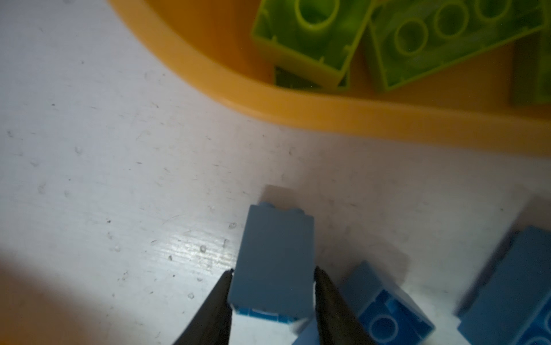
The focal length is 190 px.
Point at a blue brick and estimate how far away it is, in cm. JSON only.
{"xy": [270, 292], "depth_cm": 7.5}
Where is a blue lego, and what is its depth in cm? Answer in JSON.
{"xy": [391, 316], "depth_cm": 8.9}
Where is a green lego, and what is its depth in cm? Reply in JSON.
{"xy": [422, 36], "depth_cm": 7.8}
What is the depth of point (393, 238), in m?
0.105
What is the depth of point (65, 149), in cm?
10.5
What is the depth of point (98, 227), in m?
0.110
